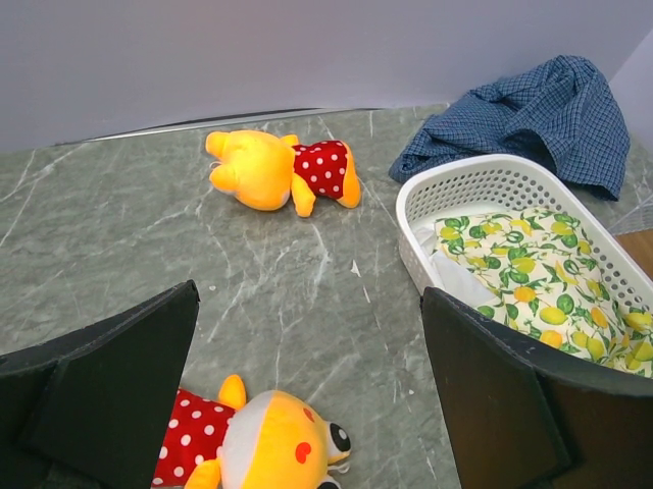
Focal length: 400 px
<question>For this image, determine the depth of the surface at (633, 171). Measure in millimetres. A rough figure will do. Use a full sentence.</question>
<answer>In this image, the depth of the surface at (633, 171) is roughly 674 millimeters.</answer>
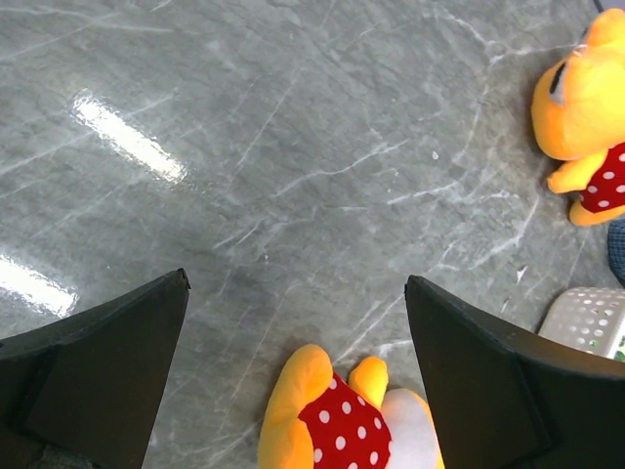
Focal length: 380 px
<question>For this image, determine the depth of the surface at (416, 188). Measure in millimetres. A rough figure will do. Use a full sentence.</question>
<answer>In this image, the depth of the surface at (416, 188) is roughly 336 millimeters.</answer>
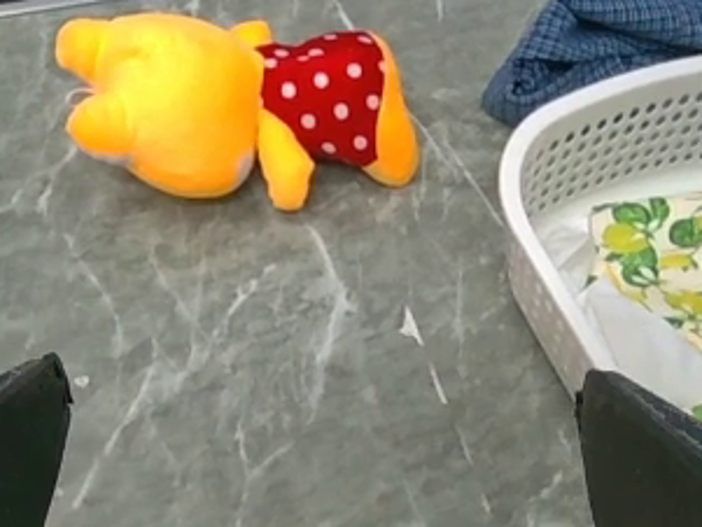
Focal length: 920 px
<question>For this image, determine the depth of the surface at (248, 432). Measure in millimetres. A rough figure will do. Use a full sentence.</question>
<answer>In this image, the depth of the surface at (248, 432) is roughly 463 millimeters.</answer>
